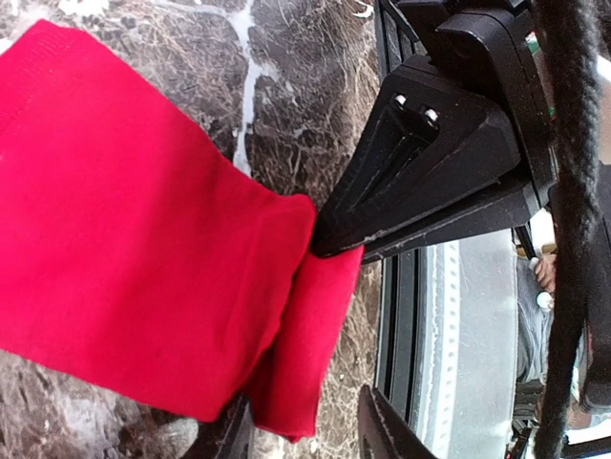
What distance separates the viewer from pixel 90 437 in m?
0.062

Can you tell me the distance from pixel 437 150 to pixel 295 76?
3.48 inches

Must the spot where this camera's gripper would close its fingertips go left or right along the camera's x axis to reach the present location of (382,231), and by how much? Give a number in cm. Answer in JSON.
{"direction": "right", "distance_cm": 2.5}

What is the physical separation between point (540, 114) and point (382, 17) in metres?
0.253

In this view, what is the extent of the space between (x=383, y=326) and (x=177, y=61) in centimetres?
15.4

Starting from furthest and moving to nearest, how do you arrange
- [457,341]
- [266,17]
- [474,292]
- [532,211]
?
[474,292], [457,341], [266,17], [532,211]

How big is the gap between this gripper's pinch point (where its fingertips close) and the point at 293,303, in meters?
0.033

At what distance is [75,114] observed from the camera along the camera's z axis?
6.7cm

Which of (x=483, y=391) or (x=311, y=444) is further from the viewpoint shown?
(x=483, y=391)

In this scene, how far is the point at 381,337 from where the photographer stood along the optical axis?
161 mm

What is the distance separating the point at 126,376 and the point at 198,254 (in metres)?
0.039

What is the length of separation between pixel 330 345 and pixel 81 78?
0.112 meters

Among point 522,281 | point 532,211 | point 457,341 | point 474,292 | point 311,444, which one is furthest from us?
point 522,281

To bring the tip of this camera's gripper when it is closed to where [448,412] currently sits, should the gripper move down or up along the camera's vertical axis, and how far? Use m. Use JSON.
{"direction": "down", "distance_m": 0.090}

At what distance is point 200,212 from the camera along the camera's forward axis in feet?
0.303

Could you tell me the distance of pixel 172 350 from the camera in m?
0.076

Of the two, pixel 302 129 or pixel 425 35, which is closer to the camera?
pixel 425 35

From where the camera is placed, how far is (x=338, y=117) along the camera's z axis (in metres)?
0.165

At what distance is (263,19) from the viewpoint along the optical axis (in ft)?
0.443

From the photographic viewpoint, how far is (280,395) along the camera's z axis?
9.3cm

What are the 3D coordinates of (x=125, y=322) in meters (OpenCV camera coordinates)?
(-0.042, 0.022, 0.070)

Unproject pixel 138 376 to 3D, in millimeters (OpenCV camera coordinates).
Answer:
(-40, 36, 70)

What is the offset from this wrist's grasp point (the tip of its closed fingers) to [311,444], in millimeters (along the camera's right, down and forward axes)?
(4, 35, 25)

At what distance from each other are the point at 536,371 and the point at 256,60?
106.9 cm

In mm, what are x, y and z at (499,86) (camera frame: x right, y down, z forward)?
(51, -36, 66)

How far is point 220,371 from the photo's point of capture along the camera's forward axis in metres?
0.084

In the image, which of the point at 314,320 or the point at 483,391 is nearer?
the point at 314,320
